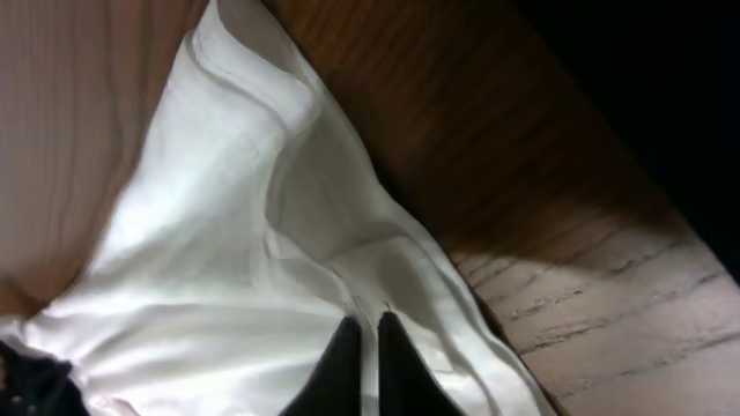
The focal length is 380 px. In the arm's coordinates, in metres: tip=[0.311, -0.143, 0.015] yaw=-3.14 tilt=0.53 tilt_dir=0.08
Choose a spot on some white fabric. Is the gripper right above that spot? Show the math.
White fabric: at (260, 244)
Going straight down, the gripper lands at: (410, 287)
Error right in the image ≈ -0.061 m
Error up in the image ≈ -0.004 m
Image right, in the arm's axes = (cos(yaw), sin(yaw)) = (cos(-3.14), sin(-3.14)) = (-1.000, -0.002)
Image up, in the arm's axes = (-sin(yaw), cos(yaw)) = (0.002, -1.000)
Move = error right × image right + error up × image up = -0.061 × (-1.000, -0.002) + (-0.004) × (0.002, -1.000) = (0.061, 0.004) m
Target = tip + move = (0.311, -0.143) + (0.061, 0.004) = (0.372, -0.139) m
Length of the move = √(0.061² + 0.004²) = 0.061 m
Lined up (within 0.02 m)? 0.061 ≥ 0.02, so no
